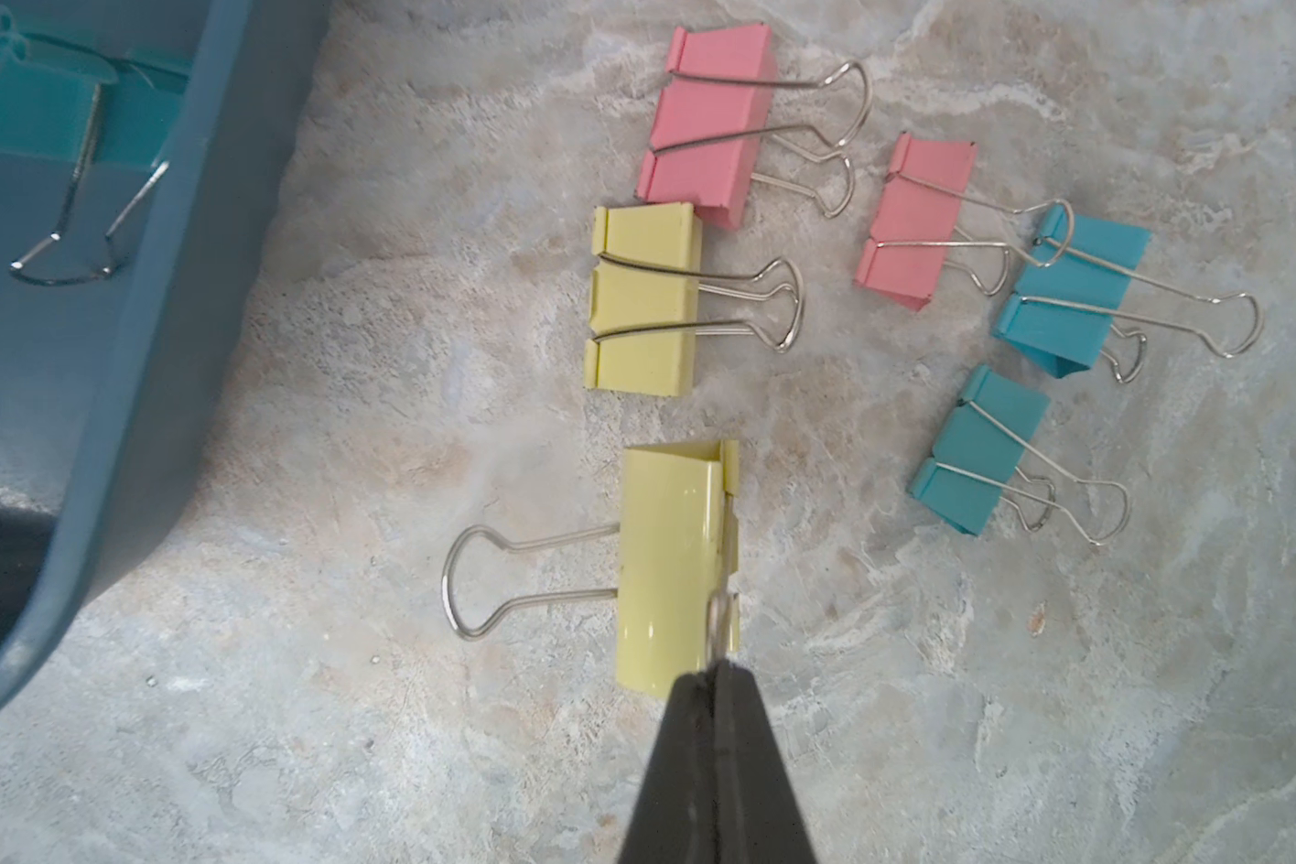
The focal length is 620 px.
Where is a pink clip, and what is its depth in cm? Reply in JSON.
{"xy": [915, 213], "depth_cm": 20.2}
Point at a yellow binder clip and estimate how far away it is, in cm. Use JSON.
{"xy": [647, 282], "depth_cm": 17.3}
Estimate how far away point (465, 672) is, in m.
0.179
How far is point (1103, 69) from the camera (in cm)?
23.7
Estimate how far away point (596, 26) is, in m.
0.186
